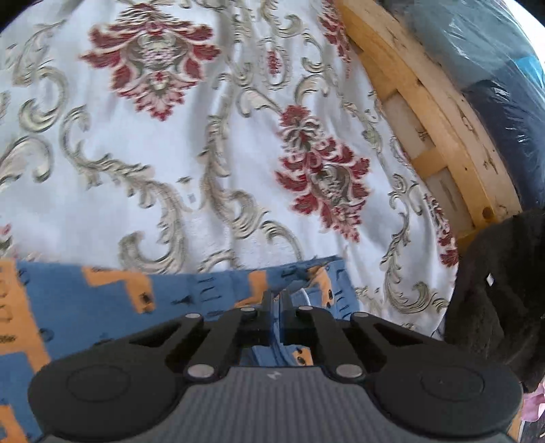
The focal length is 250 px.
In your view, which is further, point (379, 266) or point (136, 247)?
point (379, 266)

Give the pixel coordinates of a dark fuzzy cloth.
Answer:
(497,300)

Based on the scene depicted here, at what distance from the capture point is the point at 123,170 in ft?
0.60

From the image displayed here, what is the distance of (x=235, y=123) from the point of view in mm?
257

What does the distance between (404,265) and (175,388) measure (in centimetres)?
35.3

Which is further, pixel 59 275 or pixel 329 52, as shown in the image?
pixel 329 52

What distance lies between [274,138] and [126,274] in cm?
23.1

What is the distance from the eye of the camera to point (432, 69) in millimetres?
366

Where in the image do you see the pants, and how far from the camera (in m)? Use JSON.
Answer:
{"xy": [102, 300], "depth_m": 0.130}

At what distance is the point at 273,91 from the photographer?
30.3 centimetres

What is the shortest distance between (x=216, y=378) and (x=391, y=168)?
39.5 cm

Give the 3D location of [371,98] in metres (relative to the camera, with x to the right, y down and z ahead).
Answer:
(0.183, -0.262, 0.405)

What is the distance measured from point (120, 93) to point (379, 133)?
393mm

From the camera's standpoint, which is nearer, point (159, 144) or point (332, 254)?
point (159, 144)

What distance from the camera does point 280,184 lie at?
277 mm

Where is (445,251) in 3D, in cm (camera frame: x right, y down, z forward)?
(25.8, 2.3, 32.2)

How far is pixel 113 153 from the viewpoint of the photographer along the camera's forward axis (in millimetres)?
179

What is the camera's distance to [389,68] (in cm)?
40.8

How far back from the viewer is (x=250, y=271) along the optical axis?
212 millimetres
